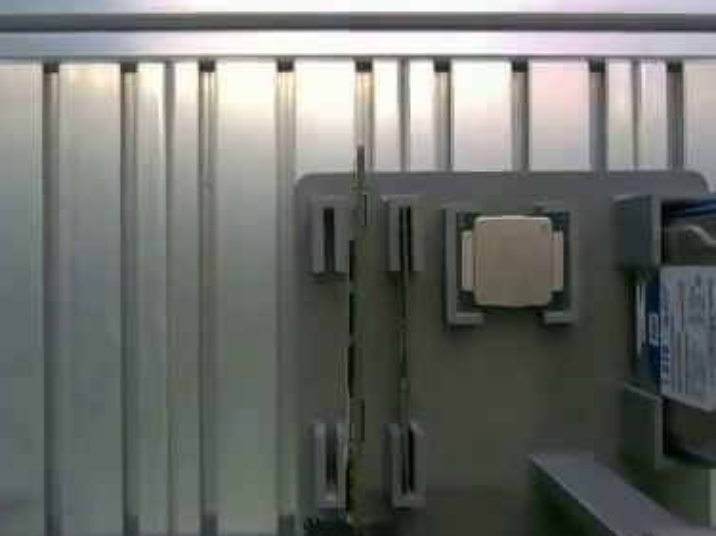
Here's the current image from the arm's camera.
What's the distance to the tray at (510, 426) from the camera position? [centimeters]
=> 37.9
How far is the point at (468, 39) from where the picture was taken? [centimeters]
=> 38.6
Camera-to-processor at (510, 262) range? [centimeters]
=> 36.5
Straight-line distance, the point at (151, 56) to the tray at (510, 426)? [centimeters]
=> 26.0
Report the depth value at the point at (18, 96). [centimeters]
=> 37.1
Report the depth value at the point at (245, 510). [centimeters]
=> 37.8
